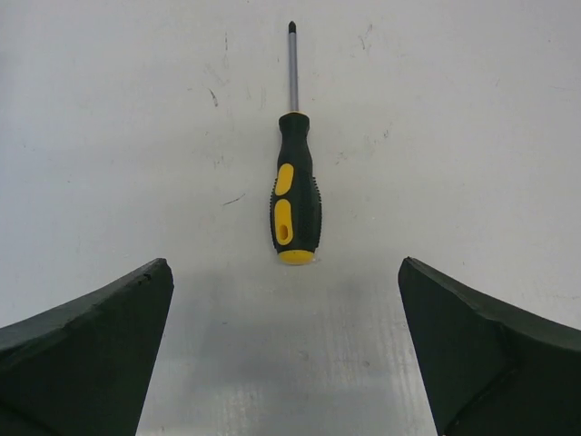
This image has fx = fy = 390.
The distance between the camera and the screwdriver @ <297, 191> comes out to 0.195 m.
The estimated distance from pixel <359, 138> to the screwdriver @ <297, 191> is 0.060 m.
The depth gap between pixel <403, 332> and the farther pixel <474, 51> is 0.050 m.
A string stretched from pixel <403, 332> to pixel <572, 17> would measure 0.231 m.
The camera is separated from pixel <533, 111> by 0.231 m.
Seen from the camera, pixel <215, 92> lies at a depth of 0.240 m.
